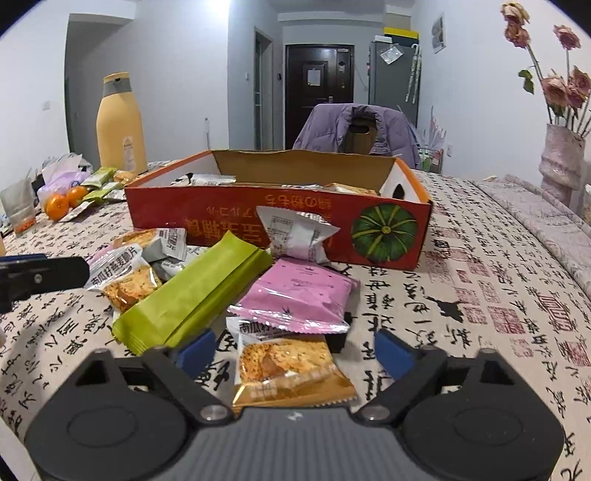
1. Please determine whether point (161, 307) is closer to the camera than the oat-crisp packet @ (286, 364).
nope
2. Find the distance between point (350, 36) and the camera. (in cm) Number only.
329.9
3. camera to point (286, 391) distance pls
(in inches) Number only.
4.5
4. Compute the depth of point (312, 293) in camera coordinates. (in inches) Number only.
7.2
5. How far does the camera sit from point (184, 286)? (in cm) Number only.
18.5
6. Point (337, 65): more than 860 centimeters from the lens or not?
nope
